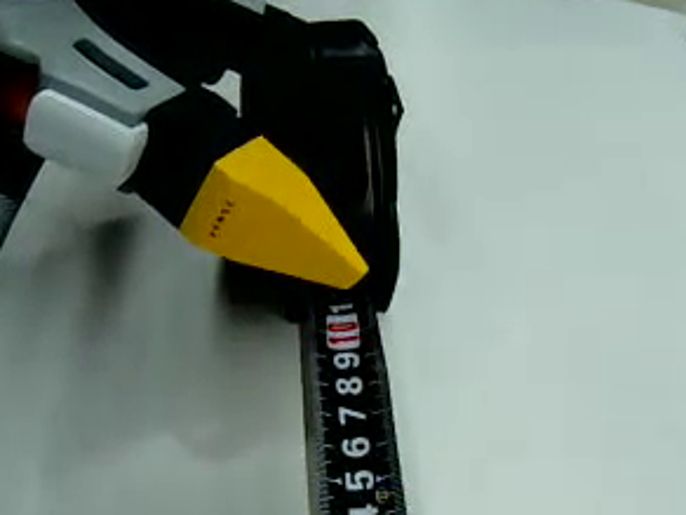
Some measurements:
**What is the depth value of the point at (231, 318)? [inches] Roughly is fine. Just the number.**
7

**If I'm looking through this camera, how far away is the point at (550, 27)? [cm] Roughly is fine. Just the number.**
36

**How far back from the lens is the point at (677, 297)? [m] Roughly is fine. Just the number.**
0.17

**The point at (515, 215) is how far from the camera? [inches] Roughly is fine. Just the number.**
8

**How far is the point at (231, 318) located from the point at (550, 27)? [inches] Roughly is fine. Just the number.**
14

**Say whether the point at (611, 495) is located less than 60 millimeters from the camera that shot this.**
nope

